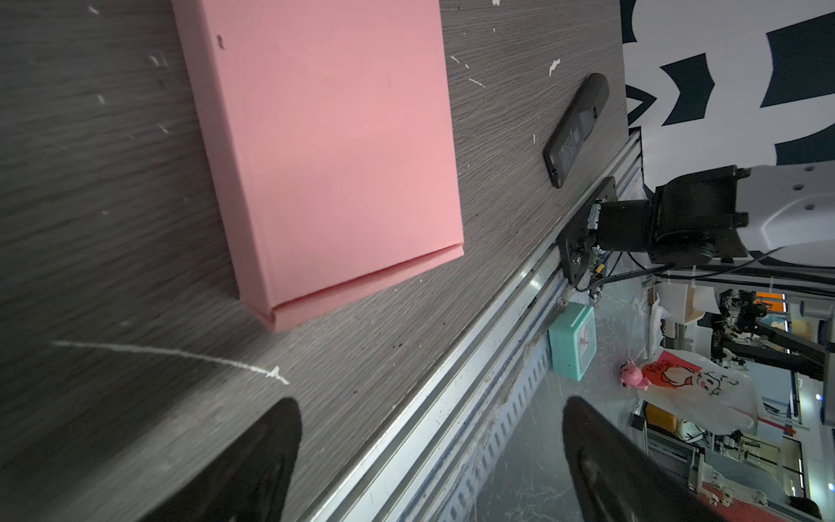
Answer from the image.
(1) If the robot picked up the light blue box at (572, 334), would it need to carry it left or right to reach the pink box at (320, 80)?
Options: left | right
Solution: left
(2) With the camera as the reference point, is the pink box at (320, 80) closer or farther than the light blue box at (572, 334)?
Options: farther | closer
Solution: closer
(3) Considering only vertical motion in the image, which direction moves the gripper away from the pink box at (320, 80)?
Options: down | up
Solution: down
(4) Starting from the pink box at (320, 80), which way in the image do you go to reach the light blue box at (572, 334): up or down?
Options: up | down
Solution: down
